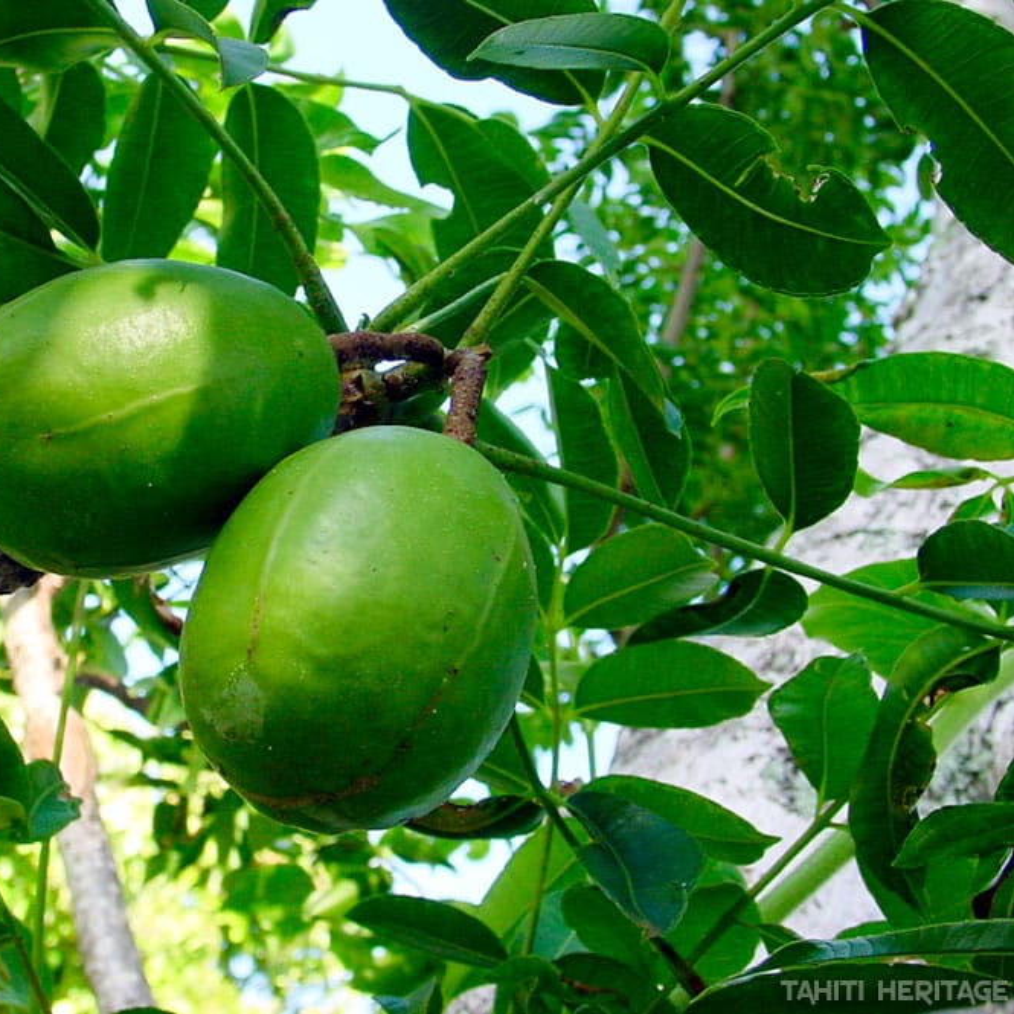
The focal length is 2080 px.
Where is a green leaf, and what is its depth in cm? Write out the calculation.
Pixel: (908, 758)
Edges: (877, 901), (944, 627)
Span in the image = √((944 - 877)² + (901 - 627)²) = 282 px
Real span ≈ 5.6 cm
Distance = focal length · real span / span in the image = 2080 · 5.6 / 282 = 41.3 cm
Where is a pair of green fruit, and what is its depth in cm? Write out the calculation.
Pixel: (281, 508)
Edges: (2, 307), (491, 741)
Span in the image = √((491 - 2)² + (741 - 307)²) = 654 px
Real span ≈ 11.4 cm
Distance = focal length · real span / span in the image = 2080 · 11.4 / 654 = 36.3 cm
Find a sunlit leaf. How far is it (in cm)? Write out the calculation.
Pixel: (763, 203)
Edges: (653, 130), (866, 276)
Span in the image = √((866 - 653)² + (276 - 130)²) = 258 px
Real span ≈ 5.1 cm
Distance = focal length · real span / span in the image = 2080 · 5.1 / 258 = 41.1 cm
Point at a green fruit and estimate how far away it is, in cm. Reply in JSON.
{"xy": [124, 413], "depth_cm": 36.2}
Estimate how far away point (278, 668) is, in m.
0.342
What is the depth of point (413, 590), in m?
0.345
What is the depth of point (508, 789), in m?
0.451
